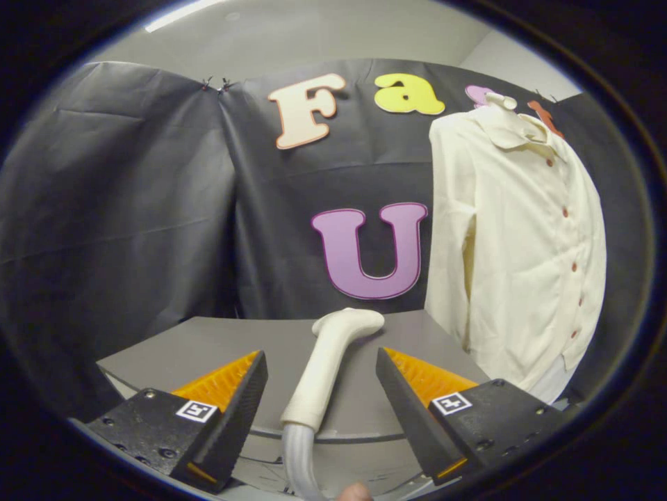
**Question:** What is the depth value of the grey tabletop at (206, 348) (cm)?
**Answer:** About 27.9 cm.

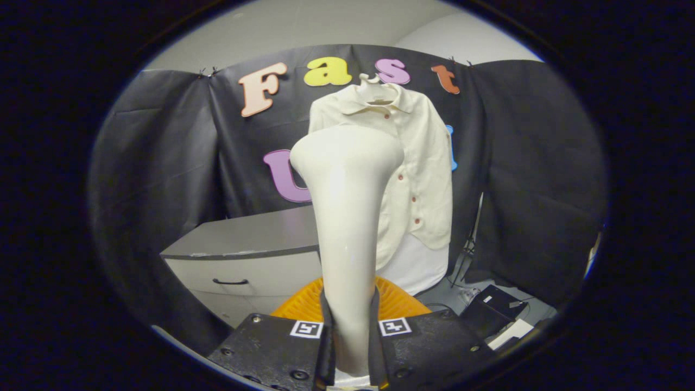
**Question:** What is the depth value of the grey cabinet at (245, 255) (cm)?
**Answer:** About 29.6 cm.

